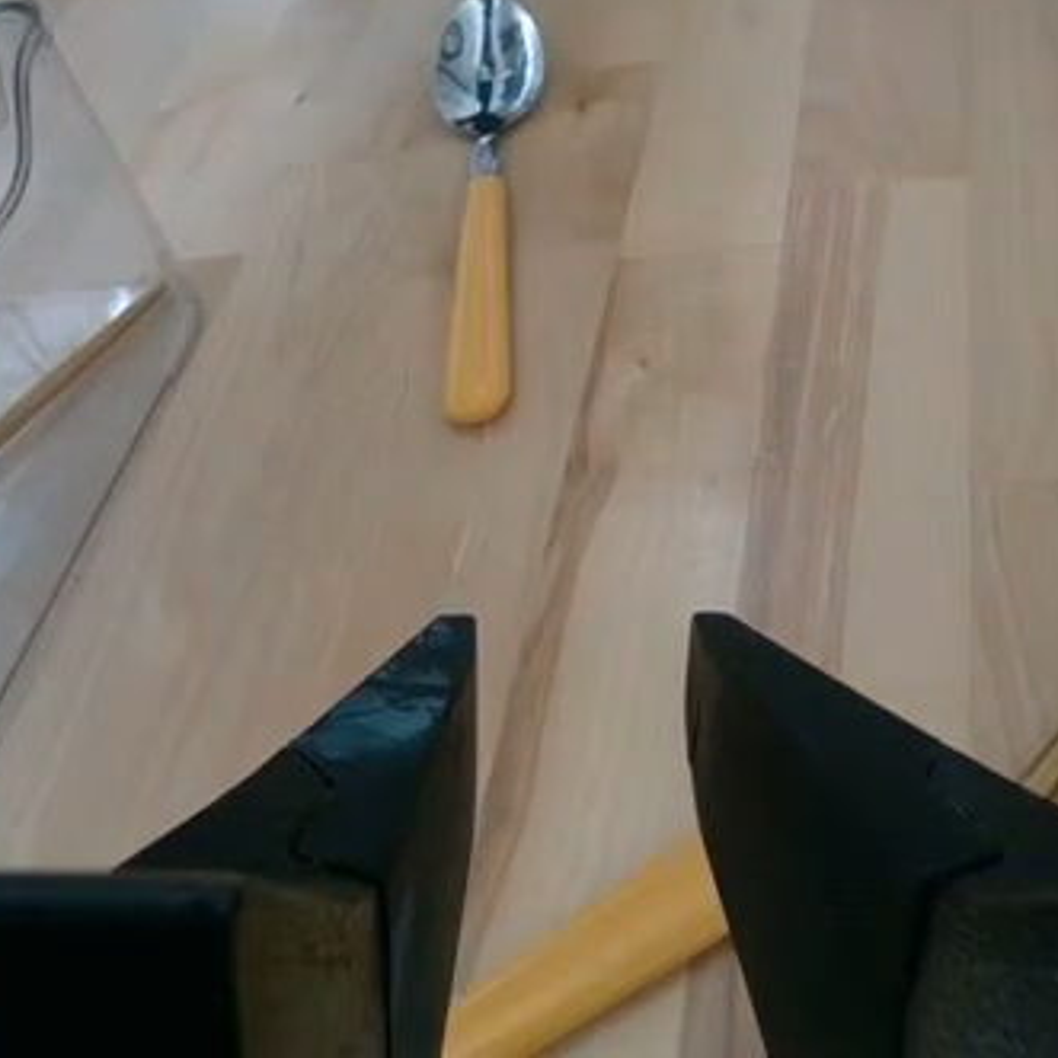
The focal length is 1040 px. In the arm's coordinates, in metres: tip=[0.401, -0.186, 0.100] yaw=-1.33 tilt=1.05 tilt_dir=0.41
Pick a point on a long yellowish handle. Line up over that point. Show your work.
Long yellowish handle: at (628, 931)
Where the gripper would land: (693, 948)
Offset right in the image ≈ -0.011 m
Offset up in the image ≈ 0.004 m
Image right, in the arm's axes = (cos(yaw), sin(yaw)) = (cos(-1.33), sin(-1.33)) = (0.238, -0.971)
Image up, in the arm's axes = (-sin(yaw), cos(yaw)) = (0.971, 0.238)
Move = offset right × image right + offset up × image up = -0.011 × (0.238, -0.971) + 0.004 × (0.971, 0.238) = (0.001, 0.012) m
New position = tip + move = (0.401, -0.186) + (0.001, 0.012) = (0.402, -0.174) m
Length of the move = √(0.001² + 0.012²) = 0.012 m
Already lined up (within 0.02 m)? 0.012 < 0.02, so yes
